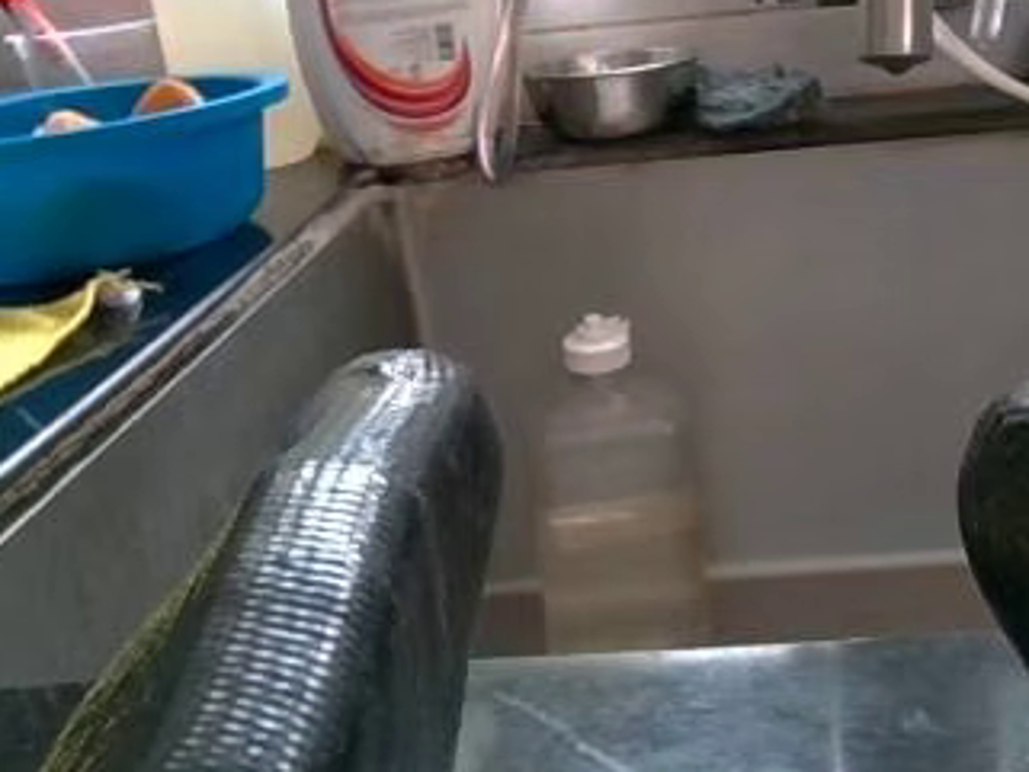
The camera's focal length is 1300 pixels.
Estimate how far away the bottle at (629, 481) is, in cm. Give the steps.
True span ~ 6.6 cm
Opposite edges: (539, 489), (690, 477)
Apparent span = sqrt((690 - 539)**2 + (489 - 477)**2) = 151 px
Depth = focal length * true span / apparent span = 1300 * 6.6 / 151 = 56.8 cm
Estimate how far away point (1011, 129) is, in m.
0.557
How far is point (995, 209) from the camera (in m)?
0.573
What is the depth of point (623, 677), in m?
0.185
